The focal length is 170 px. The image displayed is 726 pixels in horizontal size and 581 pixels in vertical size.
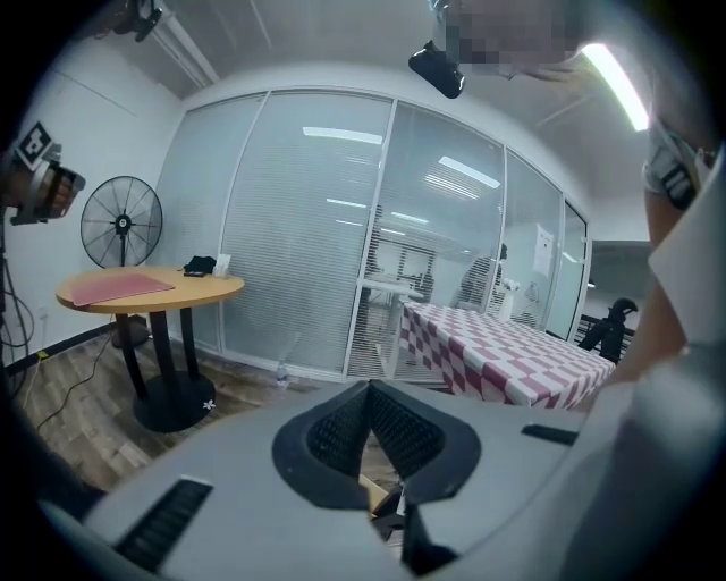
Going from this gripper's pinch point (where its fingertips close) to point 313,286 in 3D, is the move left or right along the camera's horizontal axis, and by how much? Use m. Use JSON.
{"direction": "left", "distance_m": 0.368}

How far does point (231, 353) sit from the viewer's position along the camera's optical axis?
46.81 inches

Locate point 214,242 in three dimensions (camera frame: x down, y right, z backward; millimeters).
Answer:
(-386, -1152, -1035)

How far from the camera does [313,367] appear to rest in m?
1.263

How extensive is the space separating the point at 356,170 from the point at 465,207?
86.4 cm

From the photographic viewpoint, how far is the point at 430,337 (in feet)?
2.231

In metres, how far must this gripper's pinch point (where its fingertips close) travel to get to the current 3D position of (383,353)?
1.267

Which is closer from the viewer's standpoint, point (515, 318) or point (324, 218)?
point (324, 218)

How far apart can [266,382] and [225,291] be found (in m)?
0.825

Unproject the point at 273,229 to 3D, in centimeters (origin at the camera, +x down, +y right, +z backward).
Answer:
(-43.8, -63.7, -107.2)

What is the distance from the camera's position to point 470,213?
3.779 feet

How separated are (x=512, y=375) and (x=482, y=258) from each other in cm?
119.5

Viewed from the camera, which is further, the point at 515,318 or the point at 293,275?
the point at 515,318

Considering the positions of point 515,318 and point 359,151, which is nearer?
point 359,151

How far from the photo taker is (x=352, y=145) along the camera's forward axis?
1010mm

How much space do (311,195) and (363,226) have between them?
0.422 m

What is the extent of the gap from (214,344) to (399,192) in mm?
1932

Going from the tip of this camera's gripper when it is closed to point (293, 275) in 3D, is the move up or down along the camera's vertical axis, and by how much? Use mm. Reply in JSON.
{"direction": "up", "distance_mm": 174}

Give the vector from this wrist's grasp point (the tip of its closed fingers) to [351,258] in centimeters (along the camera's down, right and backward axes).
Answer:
(-28.8, -10.6, -103.7)

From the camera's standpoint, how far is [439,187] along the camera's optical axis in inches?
43.49

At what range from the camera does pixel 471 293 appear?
1266 mm

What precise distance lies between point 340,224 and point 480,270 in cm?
114.5

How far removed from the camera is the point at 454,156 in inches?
41.81

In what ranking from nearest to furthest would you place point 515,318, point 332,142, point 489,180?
point 332,142 < point 489,180 < point 515,318

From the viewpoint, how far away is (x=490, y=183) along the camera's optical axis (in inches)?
43.81

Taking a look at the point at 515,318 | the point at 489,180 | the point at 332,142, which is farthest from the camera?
the point at 515,318

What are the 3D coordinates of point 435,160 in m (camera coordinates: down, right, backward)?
(-1.010, 0.530, -1.065)
